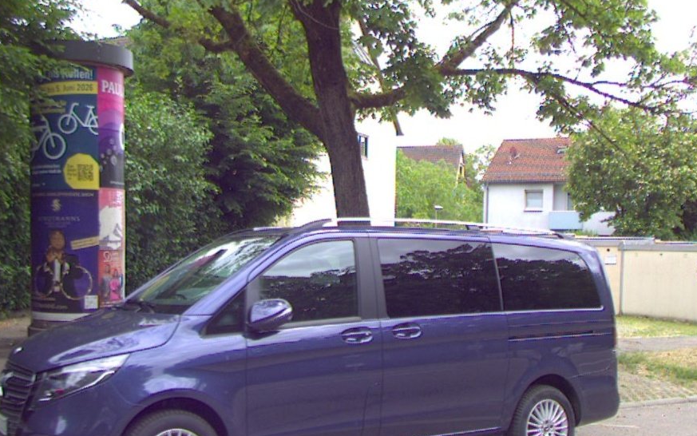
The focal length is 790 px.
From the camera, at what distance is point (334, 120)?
30.2 feet

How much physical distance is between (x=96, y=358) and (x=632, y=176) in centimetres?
3756

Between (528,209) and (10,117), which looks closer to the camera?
(10,117)

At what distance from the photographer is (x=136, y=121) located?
16.6m

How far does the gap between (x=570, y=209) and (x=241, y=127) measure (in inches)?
1381

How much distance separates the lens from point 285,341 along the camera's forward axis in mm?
5172

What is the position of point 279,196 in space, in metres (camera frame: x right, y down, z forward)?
(-1.93, -0.58, 21.56)

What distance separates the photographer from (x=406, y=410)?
5.70 m

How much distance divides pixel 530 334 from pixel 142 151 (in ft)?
40.0

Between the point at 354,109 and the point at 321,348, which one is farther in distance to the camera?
the point at 354,109

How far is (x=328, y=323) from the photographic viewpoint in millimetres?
5337

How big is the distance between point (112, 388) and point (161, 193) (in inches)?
501

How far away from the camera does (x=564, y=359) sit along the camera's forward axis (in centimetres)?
653

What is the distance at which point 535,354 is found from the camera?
6.43 metres

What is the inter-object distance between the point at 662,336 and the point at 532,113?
8066 mm

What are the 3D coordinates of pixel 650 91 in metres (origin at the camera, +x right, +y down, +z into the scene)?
(4.50, -1.80, 12.22)

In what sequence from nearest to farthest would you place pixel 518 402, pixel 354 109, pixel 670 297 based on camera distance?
pixel 518 402, pixel 354 109, pixel 670 297

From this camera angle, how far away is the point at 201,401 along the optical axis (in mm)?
4811

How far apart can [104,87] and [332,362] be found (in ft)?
24.2

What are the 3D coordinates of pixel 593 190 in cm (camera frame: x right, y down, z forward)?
(1275, -133, 4211)

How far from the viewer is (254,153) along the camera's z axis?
19.9 m

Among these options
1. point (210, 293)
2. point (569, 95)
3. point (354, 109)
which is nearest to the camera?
point (210, 293)

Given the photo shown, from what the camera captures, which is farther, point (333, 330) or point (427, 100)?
point (427, 100)
